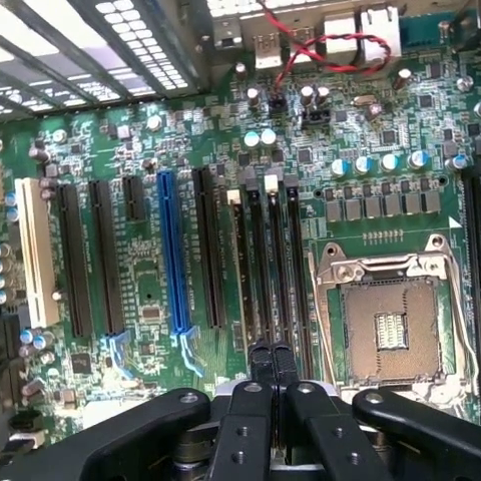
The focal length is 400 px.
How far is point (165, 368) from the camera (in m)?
0.233
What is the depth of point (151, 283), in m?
0.232
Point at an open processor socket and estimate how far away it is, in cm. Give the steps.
Location: (390, 326)
Edges: (322, 332), (464, 321)
Size in pixels = √((464 - 322)² + (332 - 321)²) = 142 px
Actual size ≈ 7.5 cm
Depth = focal length · actual size / size in pixels = 400 · 7.5 / 142 = 21.1 cm
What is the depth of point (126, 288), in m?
0.234
